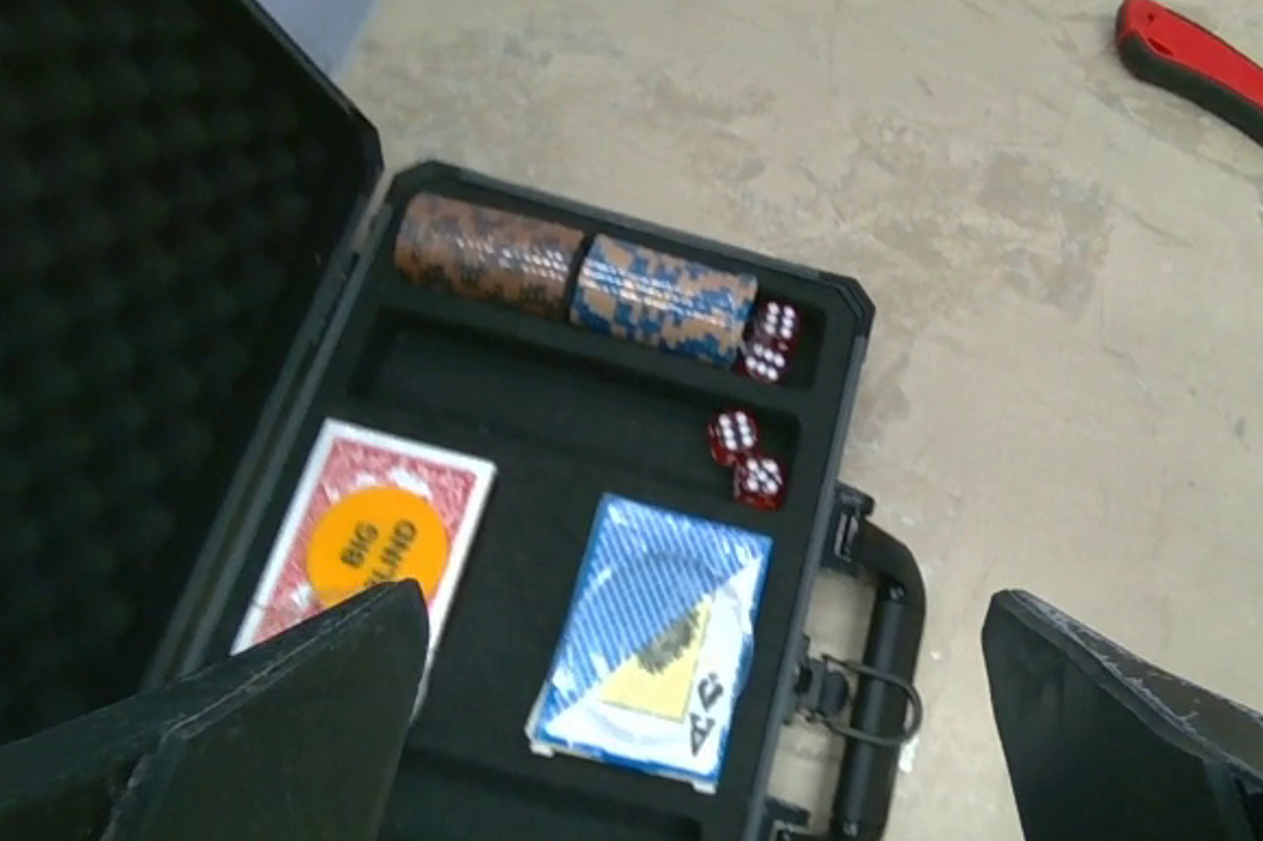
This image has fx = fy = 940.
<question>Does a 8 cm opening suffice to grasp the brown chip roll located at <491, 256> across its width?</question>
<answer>yes</answer>
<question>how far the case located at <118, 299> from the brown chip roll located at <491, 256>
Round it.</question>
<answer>13 cm</answer>
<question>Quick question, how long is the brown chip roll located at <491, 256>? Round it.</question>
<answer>7 cm</answer>
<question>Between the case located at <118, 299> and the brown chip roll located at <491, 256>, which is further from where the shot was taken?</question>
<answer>the brown chip roll</answer>
